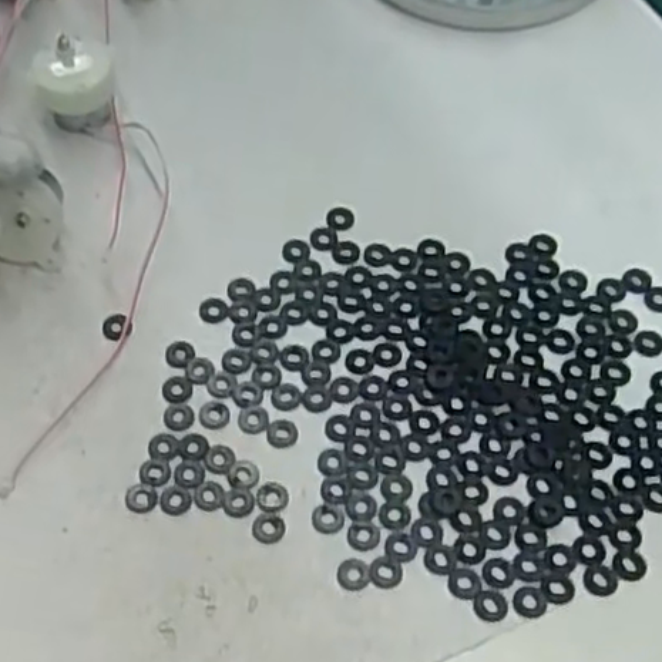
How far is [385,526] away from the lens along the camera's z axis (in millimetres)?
309

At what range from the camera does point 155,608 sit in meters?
0.29

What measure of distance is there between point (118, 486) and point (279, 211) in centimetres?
13.0

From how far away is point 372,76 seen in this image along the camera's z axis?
429 mm

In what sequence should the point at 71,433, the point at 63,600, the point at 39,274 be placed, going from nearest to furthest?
the point at 63,600 → the point at 71,433 → the point at 39,274

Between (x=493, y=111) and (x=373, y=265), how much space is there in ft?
0.30

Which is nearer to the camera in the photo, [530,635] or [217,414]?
[530,635]

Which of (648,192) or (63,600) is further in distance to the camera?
(648,192)

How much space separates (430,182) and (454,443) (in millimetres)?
112

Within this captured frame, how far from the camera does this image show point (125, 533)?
0.30 meters

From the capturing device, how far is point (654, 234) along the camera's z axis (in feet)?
1.25

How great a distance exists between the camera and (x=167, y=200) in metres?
0.38

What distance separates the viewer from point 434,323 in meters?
0.35

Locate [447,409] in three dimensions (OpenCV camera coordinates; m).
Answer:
(0.040, 0.029, 0.336)

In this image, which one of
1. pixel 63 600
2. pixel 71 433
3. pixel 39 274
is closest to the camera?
pixel 63 600

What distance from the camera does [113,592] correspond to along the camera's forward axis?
0.948 feet

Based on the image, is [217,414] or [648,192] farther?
[648,192]

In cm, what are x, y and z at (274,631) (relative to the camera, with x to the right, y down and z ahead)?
(-1.8, 9.4, 28.8)

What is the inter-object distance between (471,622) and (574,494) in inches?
2.28

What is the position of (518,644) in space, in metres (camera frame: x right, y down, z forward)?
(0.058, 0.097, 0.289)

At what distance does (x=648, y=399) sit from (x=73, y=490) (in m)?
0.20

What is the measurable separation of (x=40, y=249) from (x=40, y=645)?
0.15 meters

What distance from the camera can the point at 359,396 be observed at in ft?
1.11
